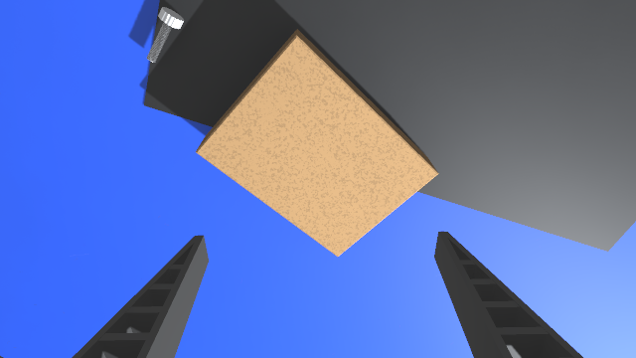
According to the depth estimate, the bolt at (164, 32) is 20.0 cm from the camera.
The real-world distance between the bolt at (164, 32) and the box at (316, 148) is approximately 10.3 cm.
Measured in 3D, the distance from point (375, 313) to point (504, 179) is 15.2 cm.
